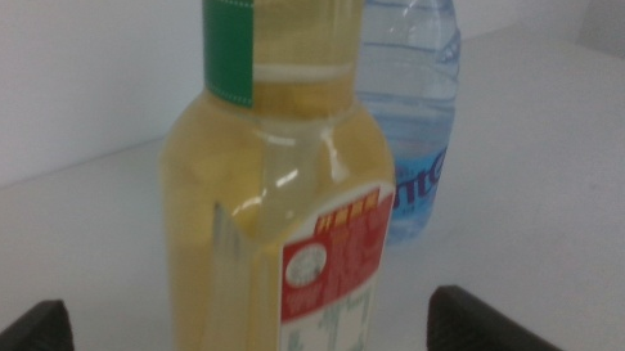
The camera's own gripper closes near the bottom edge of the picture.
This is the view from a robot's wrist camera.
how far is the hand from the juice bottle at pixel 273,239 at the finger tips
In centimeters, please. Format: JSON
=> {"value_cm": 5.1}
